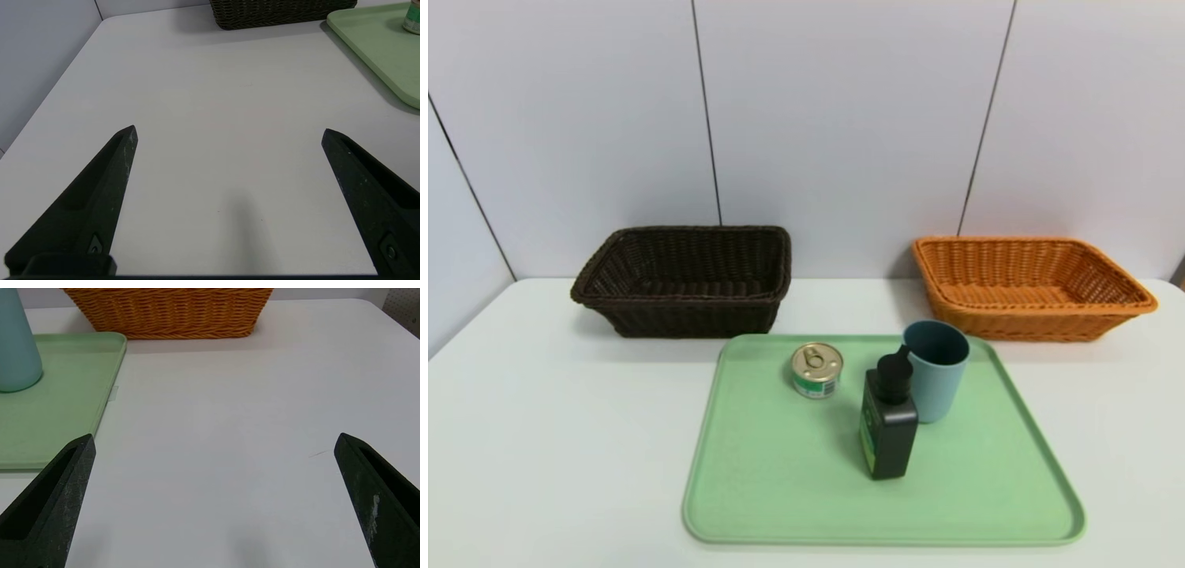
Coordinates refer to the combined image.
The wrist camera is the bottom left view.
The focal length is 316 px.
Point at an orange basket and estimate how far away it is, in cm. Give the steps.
Pixel: (170, 307)
Endpoints: (80, 309), (261, 309)
Apparent size = 261 - 80 = 181 px
Actual size ≈ 24.3 cm
Depth = focal length · actual size / apparent size = 316 · 24.3 / 181 = 42.4 cm
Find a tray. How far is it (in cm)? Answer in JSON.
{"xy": [20, 427], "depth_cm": 31.1}
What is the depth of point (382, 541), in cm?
8.6
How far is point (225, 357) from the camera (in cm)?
40.7
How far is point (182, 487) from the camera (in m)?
0.249
